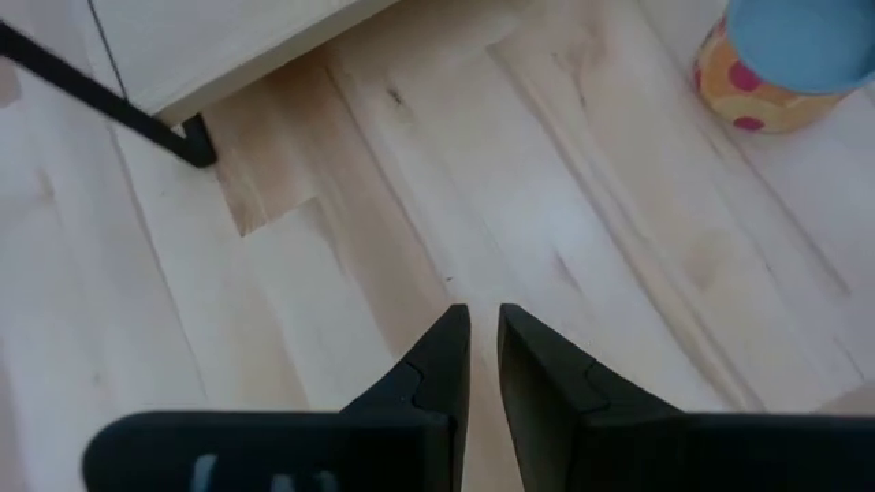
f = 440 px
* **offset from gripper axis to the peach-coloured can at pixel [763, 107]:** Right 4.9 inches / up 1.8 inches
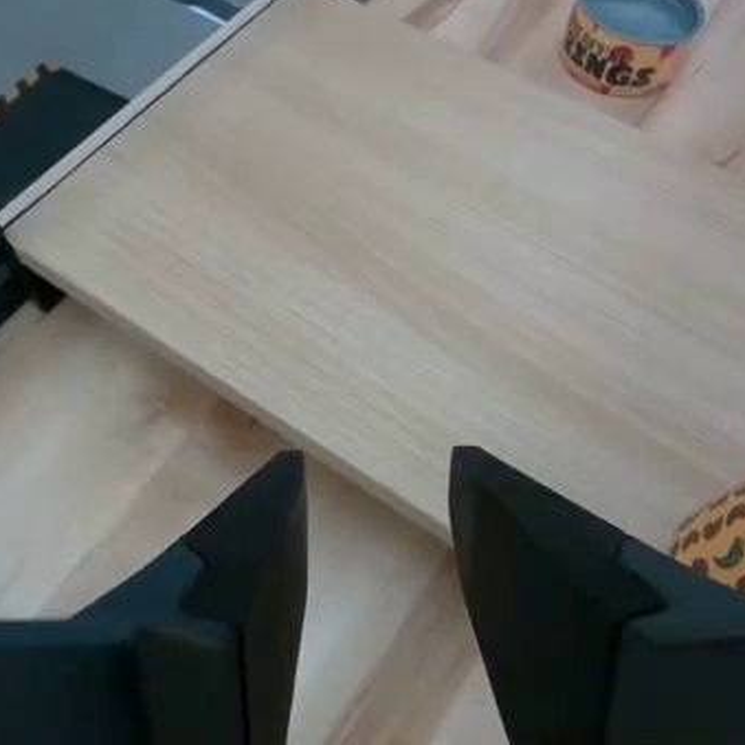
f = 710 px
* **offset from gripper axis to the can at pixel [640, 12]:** Right 6.3 inches / up 3.9 inches
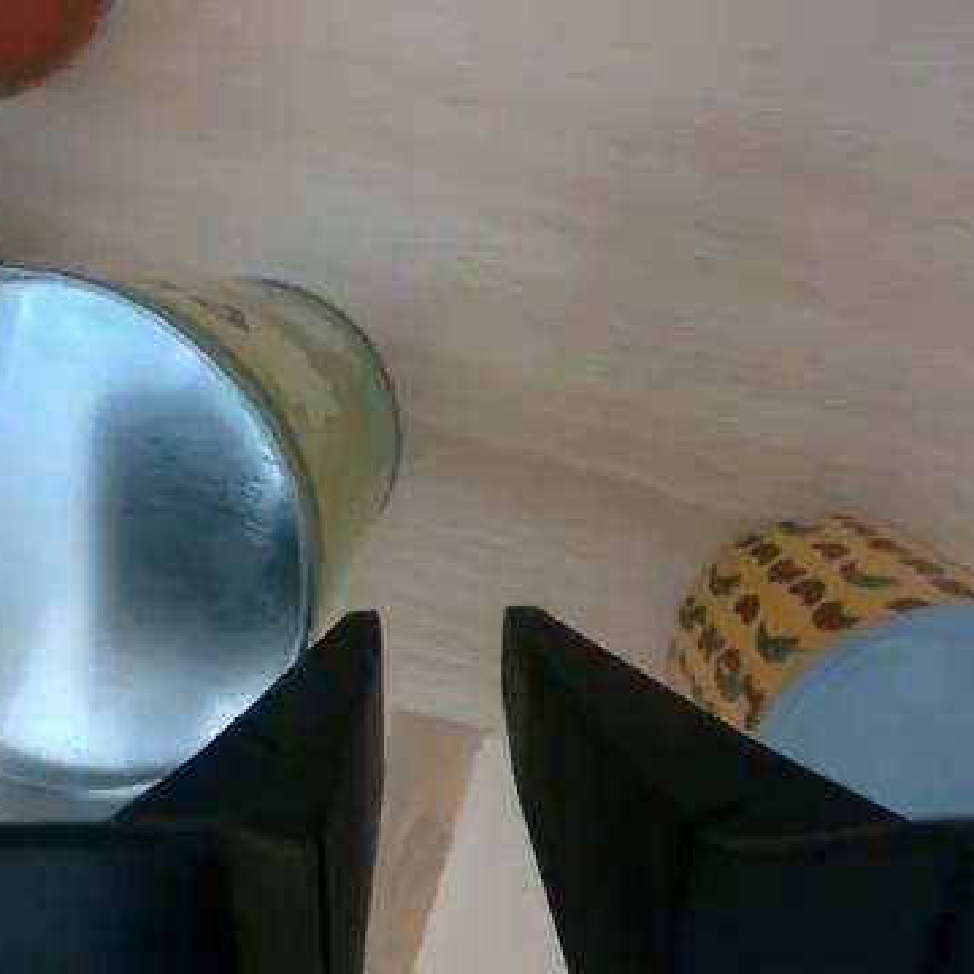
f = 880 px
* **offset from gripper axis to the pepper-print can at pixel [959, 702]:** Right 3.3 inches / down 0.9 inches
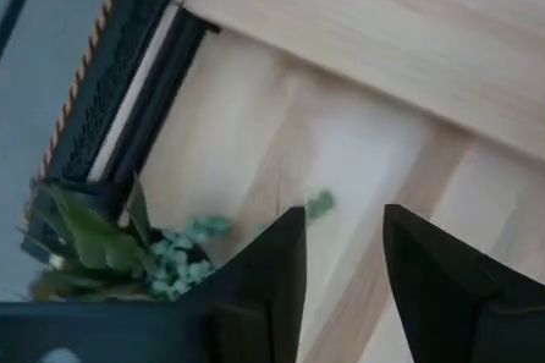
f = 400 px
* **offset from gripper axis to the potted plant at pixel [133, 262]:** Left 4.6 inches / down 3.5 inches
